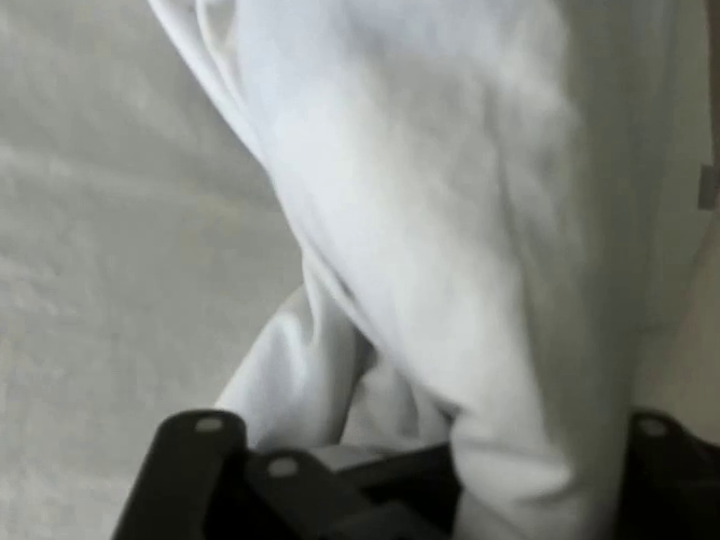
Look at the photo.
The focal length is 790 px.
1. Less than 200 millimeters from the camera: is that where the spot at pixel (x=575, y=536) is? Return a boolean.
true
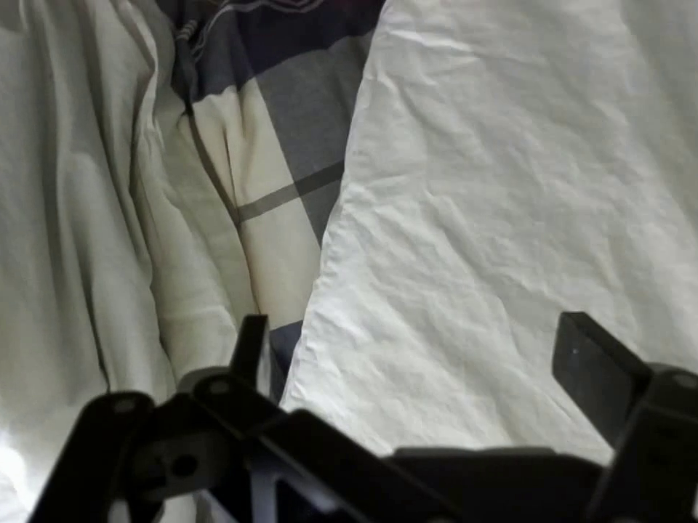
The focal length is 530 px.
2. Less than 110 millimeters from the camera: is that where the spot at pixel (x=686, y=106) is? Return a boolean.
false
